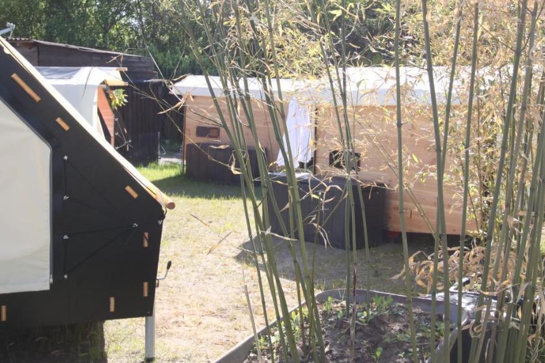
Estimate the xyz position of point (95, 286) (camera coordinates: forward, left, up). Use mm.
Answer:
(4078, 1115, -660)

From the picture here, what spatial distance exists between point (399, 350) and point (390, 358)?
0.24 ft

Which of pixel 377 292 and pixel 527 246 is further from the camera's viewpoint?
pixel 377 292

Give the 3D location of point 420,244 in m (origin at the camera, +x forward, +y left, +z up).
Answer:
(8.19, -1.93, -0.81)

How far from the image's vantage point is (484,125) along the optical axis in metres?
3.78

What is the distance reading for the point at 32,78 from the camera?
3.93 m

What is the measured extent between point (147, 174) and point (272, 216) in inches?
236

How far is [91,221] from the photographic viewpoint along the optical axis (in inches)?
158

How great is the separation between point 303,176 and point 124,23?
20886 millimetres

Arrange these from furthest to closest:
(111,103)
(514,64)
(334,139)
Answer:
(111,103)
(334,139)
(514,64)

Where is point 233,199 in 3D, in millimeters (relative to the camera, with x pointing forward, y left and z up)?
(10738, 662, -293)

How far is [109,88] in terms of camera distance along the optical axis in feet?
40.0

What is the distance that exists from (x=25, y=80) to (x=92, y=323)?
2.16 meters

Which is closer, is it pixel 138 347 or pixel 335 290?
pixel 335 290

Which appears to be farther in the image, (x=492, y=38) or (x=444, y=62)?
(x=444, y=62)

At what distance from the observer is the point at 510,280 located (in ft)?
7.41

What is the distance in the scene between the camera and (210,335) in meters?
5.17

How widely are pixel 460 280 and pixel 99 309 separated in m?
2.74

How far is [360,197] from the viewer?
2.79 m

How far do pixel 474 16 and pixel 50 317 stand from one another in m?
3.25

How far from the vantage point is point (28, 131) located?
3919mm

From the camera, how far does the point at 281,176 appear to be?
800 cm

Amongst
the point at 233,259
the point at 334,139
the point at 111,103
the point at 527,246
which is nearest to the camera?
the point at 527,246
